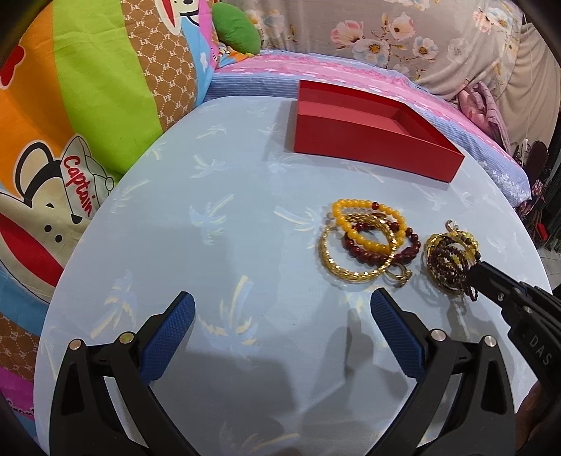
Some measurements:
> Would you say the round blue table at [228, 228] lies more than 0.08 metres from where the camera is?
yep
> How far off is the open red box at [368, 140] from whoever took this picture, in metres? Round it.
About 0.22 metres from the camera.
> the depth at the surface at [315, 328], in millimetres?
119 millimetres, roughly.
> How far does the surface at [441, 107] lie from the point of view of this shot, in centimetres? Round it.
Estimated at 65 centimetres.
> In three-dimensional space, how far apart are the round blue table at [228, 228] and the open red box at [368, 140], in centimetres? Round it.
18 centimetres
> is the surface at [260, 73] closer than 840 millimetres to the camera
yep
